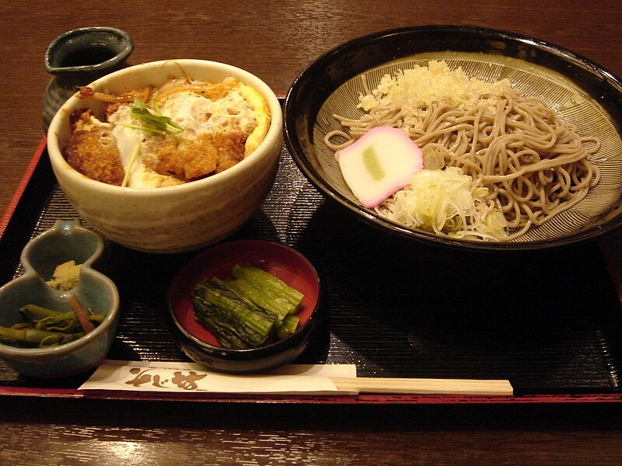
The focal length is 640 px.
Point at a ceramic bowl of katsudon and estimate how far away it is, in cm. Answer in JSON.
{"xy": [169, 152], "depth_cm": 36.6}
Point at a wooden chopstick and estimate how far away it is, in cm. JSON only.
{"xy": [424, 386], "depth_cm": 33.9}
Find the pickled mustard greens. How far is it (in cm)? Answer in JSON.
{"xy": [246, 307], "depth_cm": 35.3}
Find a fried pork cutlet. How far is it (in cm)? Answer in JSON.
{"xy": [193, 154], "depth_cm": 36.5}
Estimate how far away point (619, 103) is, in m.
0.450
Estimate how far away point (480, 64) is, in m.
0.502
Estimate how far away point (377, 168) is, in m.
0.429
